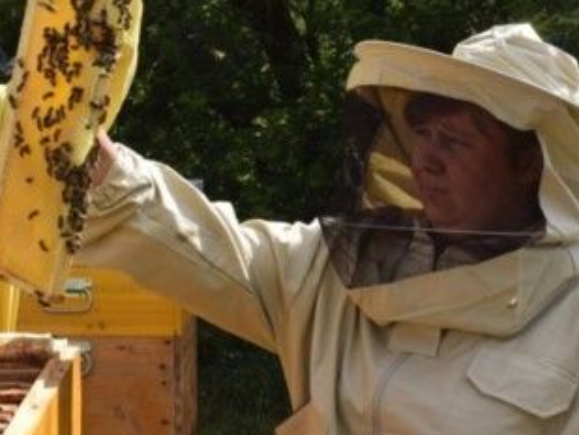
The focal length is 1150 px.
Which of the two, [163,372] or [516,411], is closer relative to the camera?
[516,411]

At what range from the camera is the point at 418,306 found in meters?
1.64

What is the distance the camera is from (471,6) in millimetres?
5636

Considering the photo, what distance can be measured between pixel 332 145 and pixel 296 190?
0.28 metres

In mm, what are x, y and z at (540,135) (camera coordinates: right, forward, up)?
(342, 1618, 112)

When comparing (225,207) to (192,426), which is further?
(192,426)

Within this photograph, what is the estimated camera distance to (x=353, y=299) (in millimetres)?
1711

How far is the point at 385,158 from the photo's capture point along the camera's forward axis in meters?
1.74

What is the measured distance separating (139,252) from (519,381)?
0.55 m

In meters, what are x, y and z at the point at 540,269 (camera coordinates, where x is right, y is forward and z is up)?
(0.34, 1.61, -0.07)

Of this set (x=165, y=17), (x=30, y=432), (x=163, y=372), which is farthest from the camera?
(x=165, y=17)

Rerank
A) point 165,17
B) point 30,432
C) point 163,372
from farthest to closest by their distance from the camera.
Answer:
point 165,17
point 163,372
point 30,432

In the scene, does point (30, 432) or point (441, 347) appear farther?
point (441, 347)

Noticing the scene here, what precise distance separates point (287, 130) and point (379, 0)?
0.81 meters

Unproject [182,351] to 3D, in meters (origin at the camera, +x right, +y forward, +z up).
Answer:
(-0.33, 3.59, -0.42)

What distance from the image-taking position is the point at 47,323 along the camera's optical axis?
3507mm

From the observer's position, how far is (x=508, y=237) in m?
1.61

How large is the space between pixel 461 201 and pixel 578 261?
0.59 ft

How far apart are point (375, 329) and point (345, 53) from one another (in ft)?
13.7

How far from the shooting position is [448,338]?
1.68 meters

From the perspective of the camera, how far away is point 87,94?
1.52 metres

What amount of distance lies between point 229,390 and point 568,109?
4.25 metres

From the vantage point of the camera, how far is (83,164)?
1507mm
